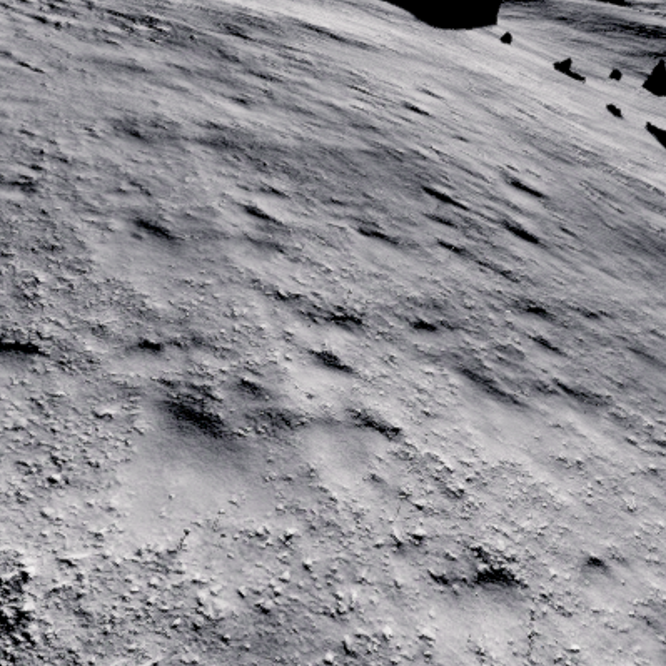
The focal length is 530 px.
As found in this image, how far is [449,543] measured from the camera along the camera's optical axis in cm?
568

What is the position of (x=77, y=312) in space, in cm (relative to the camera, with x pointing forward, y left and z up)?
(729, 317, 30)

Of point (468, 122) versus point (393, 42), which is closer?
point (468, 122)

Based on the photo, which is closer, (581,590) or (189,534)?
(189,534)

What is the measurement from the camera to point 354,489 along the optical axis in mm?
5901

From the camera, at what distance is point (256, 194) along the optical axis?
10762mm

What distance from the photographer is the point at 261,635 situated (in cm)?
472

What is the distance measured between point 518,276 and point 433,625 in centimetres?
757

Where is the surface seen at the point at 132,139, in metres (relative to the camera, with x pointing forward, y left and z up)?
(11.54, 4.11, 4.10)

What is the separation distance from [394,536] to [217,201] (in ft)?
23.0

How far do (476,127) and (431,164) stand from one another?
5.38 m

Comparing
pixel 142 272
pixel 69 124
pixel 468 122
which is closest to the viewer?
pixel 142 272

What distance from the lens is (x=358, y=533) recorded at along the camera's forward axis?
5.51 metres

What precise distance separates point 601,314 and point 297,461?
300 inches

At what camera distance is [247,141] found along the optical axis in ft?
41.5

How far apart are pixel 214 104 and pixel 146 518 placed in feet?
39.7

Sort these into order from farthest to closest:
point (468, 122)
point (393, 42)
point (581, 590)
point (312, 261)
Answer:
1. point (393, 42)
2. point (468, 122)
3. point (312, 261)
4. point (581, 590)

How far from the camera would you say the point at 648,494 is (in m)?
7.03

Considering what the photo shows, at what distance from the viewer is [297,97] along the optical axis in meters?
16.3

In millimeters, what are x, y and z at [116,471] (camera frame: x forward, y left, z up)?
(5664, 2047, -1305)

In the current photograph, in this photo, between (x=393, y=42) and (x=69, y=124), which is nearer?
(x=69, y=124)

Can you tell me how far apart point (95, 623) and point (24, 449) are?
193cm

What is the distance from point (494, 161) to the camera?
51.6 feet
